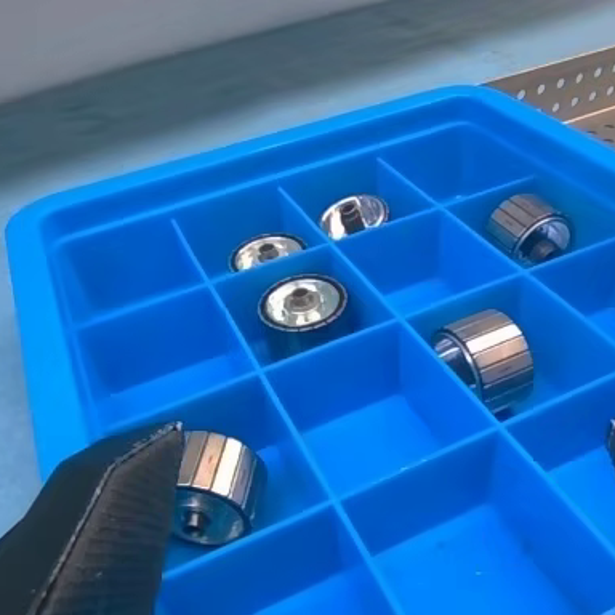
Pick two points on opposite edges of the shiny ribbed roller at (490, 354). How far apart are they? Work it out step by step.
Actual size ≈ 3.5 cm
Edge pixels: (457, 320), (530, 395)
Size in pixels = √((530 - 457)² + (395 - 320)²) = 105 px
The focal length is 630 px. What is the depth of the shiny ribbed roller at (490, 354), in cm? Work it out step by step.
Distance from the camera = focal length × actual size / size in pixels = 630 × 3.5 / 105 = 21.0 cm
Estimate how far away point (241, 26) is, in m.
0.547
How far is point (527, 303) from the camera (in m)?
0.225
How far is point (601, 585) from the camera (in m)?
0.153
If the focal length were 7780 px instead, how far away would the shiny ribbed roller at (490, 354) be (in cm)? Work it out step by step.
Distance from the camera = focal length × actual size / size in pixels = 7780 × 3.5 / 105 = 259.3 cm
